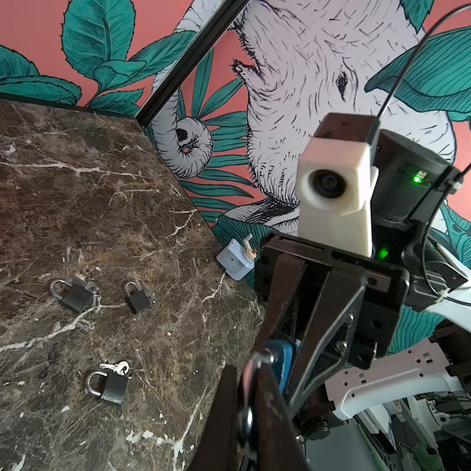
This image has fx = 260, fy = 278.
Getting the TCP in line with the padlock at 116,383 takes seventeen centimetres to the left and twenty-four centimetres down.
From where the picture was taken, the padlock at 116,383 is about thirty-five centimetres away.
